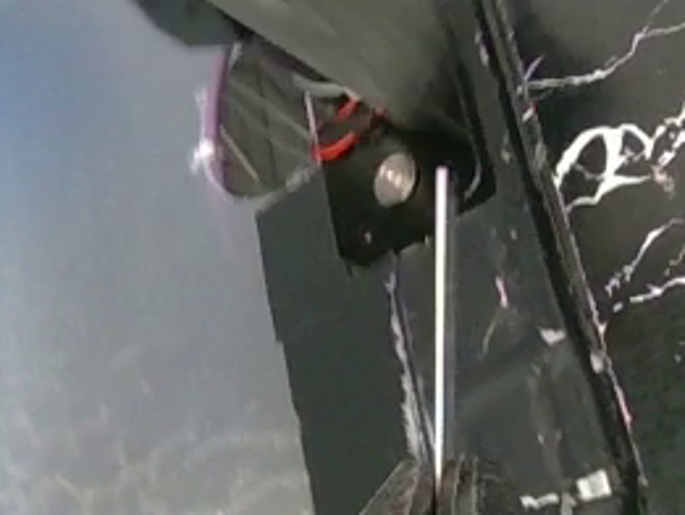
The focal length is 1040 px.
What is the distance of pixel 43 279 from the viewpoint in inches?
22.21

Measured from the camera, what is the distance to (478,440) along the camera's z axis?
343 mm

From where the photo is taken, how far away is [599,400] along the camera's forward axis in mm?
315

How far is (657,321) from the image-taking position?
1.011 feet

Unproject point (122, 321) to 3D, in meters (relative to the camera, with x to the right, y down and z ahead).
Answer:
(-0.101, 0.031, 0.503)

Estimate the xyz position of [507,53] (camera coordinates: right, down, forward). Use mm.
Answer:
(62, -75, 387)

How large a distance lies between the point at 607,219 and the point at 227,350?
0.183m

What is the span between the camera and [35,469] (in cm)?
51.5

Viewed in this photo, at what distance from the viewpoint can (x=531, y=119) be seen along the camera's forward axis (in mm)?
369

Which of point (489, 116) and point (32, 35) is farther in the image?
point (32, 35)

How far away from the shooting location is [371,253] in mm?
401

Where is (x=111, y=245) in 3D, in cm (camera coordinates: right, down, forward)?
(-11.1, -0.4, 53.0)

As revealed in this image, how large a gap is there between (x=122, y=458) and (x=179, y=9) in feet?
0.671

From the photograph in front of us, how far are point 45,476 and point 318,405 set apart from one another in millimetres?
179

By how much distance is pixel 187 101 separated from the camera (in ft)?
1.719

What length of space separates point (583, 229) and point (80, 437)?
27.3 centimetres

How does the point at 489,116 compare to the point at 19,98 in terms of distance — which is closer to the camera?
the point at 489,116

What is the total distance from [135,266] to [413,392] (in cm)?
19.4

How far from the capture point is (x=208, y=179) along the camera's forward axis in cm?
49.2

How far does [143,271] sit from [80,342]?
52mm
